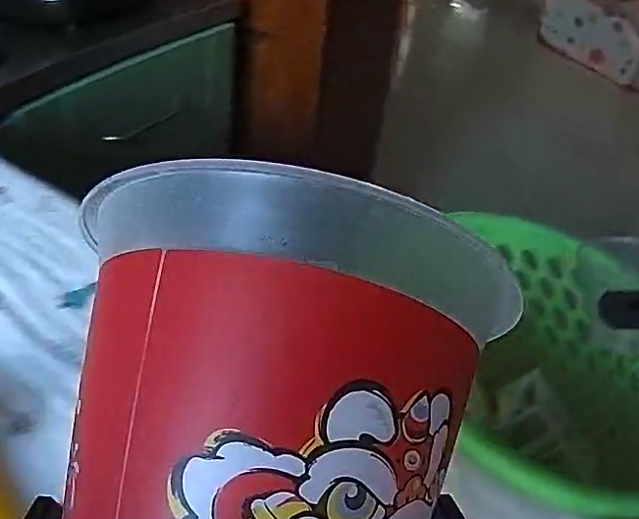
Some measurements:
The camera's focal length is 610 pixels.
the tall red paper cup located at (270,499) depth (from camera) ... 8 centimetres
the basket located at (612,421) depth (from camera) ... 45 centimetres
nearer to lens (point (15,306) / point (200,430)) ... point (200,430)
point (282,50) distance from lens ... 92 centimetres
